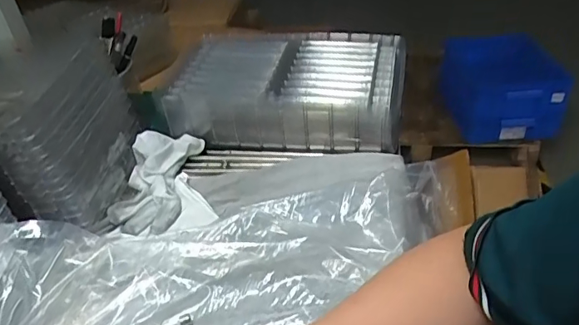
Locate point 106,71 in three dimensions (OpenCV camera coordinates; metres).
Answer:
(-0.197, -0.098, 0.523)

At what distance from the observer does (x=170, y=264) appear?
17.00 inches

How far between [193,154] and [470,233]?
0.343m

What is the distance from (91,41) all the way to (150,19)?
13.97 inches

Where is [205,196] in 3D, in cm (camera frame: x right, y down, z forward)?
(-9.0, 3.7, 52.2)

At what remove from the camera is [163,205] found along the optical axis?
1.656 feet

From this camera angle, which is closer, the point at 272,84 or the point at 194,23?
the point at 272,84

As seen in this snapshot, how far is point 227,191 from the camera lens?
1.705 feet

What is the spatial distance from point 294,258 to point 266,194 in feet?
0.343

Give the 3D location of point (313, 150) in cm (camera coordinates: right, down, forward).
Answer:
(2.8, -1.4, 57.1)

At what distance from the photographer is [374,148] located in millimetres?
548

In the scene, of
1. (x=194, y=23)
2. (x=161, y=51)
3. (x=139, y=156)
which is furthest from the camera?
(x=194, y=23)

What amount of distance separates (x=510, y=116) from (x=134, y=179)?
1.327 m

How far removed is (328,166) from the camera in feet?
1.724

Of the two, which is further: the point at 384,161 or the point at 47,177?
the point at 384,161

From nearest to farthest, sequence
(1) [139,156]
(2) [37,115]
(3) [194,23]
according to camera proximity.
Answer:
(2) [37,115]
(1) [139,156]
(3) [194,23]

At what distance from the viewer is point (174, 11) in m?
1.147

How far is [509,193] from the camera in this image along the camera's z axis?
870 millimetres

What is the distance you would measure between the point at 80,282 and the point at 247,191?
18.2 cm

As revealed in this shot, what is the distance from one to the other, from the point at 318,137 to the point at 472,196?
406 millimetres

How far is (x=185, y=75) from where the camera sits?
622 mm

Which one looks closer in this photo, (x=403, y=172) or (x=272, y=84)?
(x=403, y=172)

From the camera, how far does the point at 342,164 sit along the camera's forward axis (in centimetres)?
52.5
